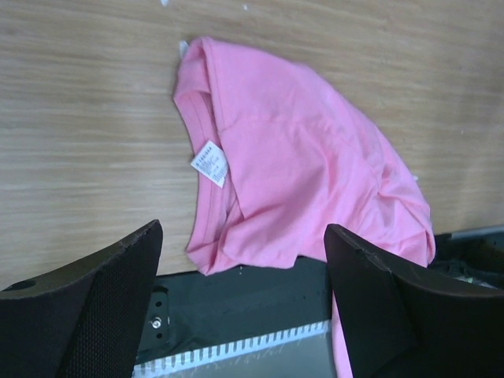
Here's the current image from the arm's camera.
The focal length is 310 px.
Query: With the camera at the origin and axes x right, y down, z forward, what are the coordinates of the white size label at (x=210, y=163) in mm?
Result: [-42, -27, 306]
